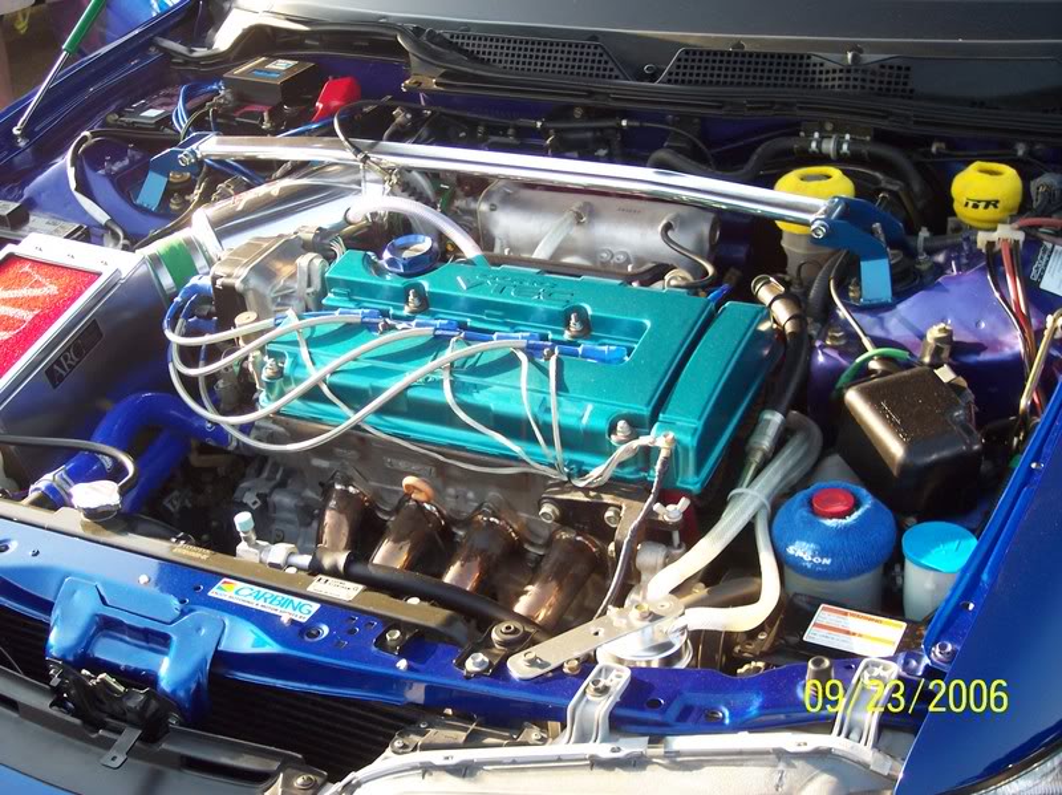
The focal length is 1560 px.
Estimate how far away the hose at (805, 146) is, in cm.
183.4
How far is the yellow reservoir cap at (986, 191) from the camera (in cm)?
167.2
